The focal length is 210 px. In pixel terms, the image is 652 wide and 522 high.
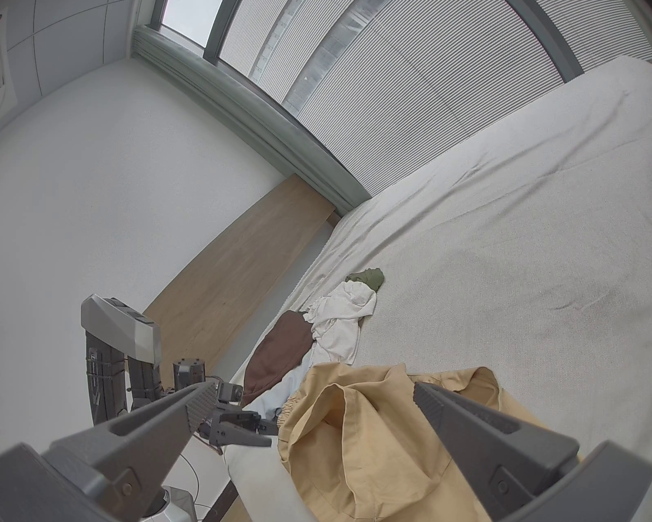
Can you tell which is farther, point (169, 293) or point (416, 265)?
point (169, 293)

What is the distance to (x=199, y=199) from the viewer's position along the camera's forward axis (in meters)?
1.064

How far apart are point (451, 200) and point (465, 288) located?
0.334 meters

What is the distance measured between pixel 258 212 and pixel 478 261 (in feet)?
3.666

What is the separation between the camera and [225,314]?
0.895 metres

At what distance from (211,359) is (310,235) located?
34.59 inches

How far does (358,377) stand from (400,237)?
460 millimetres

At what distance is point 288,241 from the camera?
121.5cm

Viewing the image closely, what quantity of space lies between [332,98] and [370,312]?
1260 millimetres

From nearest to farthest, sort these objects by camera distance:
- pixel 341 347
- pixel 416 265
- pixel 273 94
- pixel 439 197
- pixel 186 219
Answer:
pixel 341 347, pixel 416 265, pixel 439 197, pixel 186 219, pixel 273 94

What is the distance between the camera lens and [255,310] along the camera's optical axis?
0.975m

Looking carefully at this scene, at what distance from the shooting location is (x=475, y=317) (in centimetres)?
26.6

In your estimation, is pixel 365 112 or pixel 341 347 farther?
pixel 365 112

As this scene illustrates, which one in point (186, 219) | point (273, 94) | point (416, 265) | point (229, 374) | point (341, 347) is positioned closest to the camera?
point (341, 347)

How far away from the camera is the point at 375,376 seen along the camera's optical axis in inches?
10.85

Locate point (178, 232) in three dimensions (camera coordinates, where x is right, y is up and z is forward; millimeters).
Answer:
(-747, 156, 940)

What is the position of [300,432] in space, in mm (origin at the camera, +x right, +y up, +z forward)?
(-27, -201, 202)

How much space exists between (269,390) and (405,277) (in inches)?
16.45

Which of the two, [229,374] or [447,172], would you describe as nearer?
[447,172]

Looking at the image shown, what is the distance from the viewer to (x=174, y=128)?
1093mm

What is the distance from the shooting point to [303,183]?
1451 mm

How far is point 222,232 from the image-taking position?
3.396ft

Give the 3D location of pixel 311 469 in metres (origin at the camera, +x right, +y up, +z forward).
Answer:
(-0.015, -0.255, 0.189)
